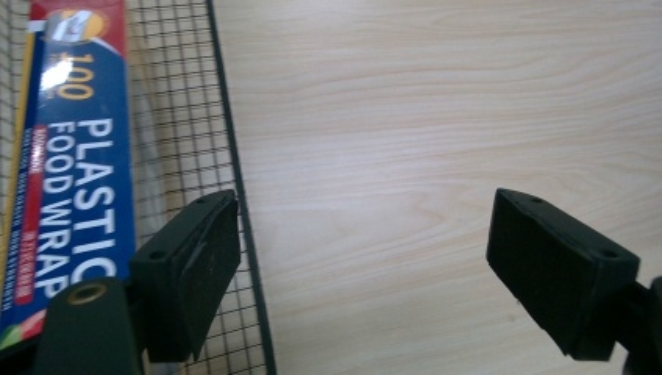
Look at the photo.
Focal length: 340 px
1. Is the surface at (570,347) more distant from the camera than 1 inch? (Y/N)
Y
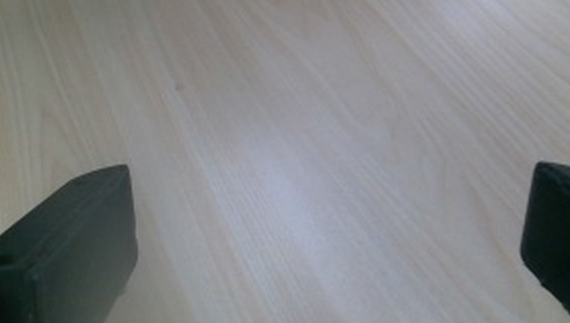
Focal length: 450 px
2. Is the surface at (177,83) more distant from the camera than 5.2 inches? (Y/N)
Y
